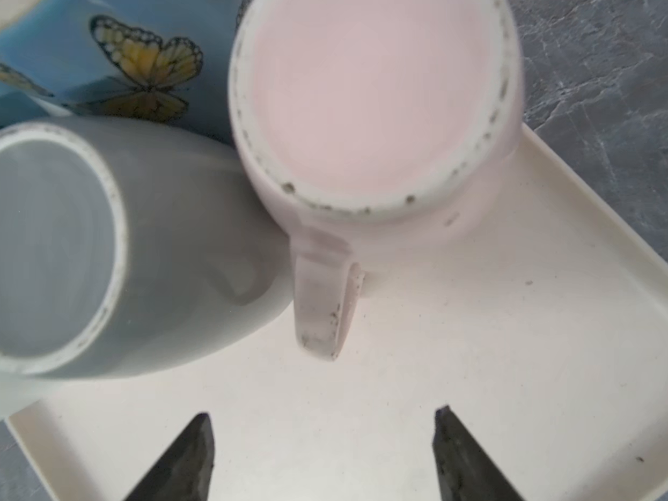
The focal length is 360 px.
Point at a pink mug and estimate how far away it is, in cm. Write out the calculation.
Position in the image: (375, 85)
Opposite edges: (246, 172), (522, 85)
Size in the image = sqrt((522 - 246)^2 + (172 - 85)^2) = 289 px
True size: about 5.1 cm
Distance = focal length * true size / size in the image = 360 * 5.1 / 289 = 6.4 cm
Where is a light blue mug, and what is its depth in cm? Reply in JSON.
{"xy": [93, 10], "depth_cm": 8.1}
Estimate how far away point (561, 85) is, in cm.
15.5
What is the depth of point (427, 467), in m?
0.16
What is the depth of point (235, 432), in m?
0.17
